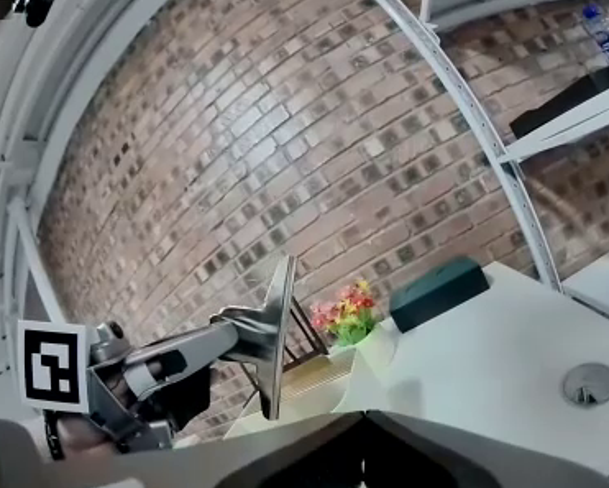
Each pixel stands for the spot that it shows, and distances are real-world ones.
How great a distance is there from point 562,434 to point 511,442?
5.2cm

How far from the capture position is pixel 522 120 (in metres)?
0.39

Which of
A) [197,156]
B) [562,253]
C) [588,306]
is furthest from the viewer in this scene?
[197,156]

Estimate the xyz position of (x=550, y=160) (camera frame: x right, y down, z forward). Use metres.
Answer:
(0.640, -0.270, 0.467)

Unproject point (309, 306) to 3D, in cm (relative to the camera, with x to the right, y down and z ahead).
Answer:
(1.1, 19.3, 76.7)

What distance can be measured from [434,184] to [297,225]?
400mm

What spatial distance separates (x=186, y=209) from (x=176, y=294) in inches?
13.09

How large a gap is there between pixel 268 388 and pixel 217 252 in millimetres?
711

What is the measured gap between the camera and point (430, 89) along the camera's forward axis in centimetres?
57.7

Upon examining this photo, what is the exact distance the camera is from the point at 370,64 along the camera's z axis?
629 mm

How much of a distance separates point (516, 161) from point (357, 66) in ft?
1.63

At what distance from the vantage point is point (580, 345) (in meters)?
0.16

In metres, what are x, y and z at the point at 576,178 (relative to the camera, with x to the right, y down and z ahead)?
(0.727, -0.232, 0.437)

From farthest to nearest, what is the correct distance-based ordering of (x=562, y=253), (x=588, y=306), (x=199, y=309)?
(x=199, y=309), (x=562, y=253), (x=588, y=306)

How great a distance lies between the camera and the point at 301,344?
2.601 ft

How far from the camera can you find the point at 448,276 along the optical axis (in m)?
0.49

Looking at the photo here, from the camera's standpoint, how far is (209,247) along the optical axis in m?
0.87

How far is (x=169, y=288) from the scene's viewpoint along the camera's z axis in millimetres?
971

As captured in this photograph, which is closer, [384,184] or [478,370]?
[478,370]

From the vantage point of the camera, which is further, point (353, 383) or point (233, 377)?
point (233, 377)

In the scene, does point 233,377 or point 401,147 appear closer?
point 401,147

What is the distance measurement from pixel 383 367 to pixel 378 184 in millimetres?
467

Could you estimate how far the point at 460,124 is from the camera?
559 millimetres
